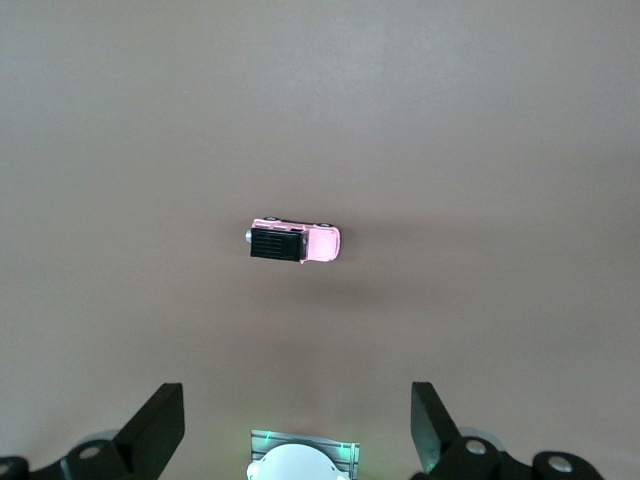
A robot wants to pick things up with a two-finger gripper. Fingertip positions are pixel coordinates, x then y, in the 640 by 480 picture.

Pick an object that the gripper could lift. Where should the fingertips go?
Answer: [[290, 210], [294, 266]]

